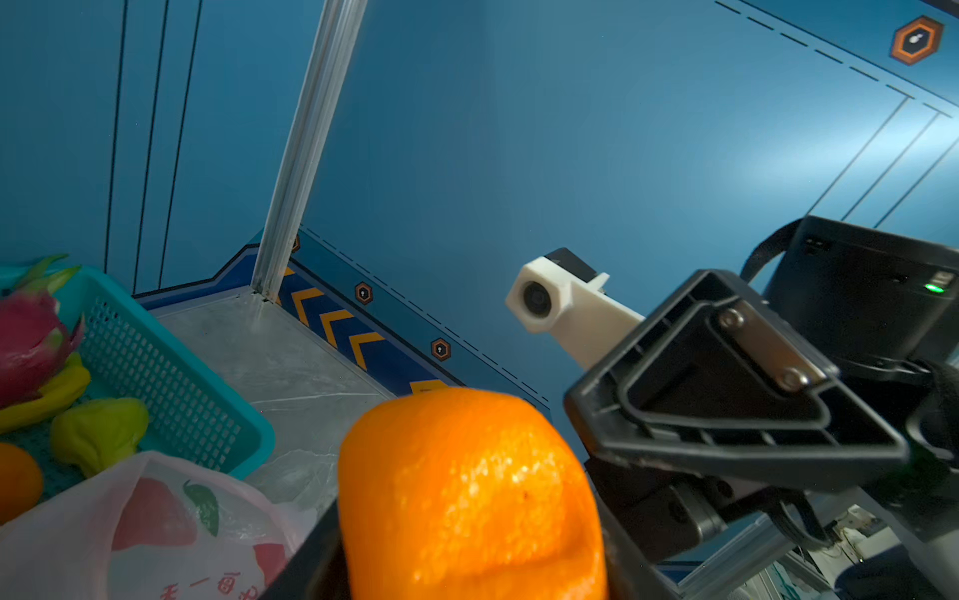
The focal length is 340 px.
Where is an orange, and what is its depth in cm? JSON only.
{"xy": [467, 505], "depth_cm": 6.3}
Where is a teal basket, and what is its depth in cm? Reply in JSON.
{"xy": [205, 428], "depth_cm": 38.9}
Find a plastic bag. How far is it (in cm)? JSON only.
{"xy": [165, 530], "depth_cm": 20.5}
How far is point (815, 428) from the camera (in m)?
0.085
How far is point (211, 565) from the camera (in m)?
0.210
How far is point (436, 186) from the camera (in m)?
0.602
